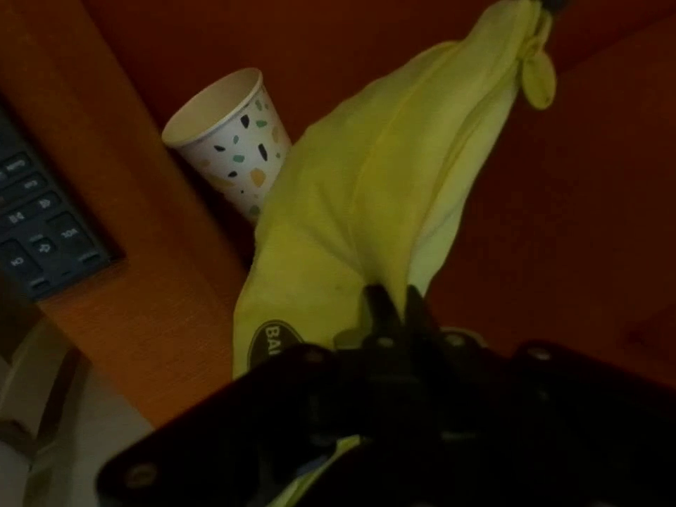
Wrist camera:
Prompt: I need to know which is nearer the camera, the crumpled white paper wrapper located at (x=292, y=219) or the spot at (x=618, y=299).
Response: Crumpled white paper wrapper not visible.

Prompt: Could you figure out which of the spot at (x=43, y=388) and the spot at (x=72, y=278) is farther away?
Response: spot at (x=43, y=388)

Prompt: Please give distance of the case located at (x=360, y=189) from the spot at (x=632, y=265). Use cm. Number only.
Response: 24.5

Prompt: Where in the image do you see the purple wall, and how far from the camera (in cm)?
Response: Purple wall not visible.

